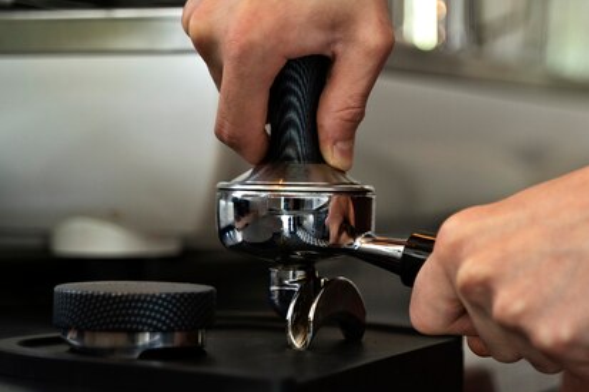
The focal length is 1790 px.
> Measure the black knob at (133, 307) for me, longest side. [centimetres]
6.0 cm
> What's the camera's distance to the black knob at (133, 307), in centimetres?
66.9 cm
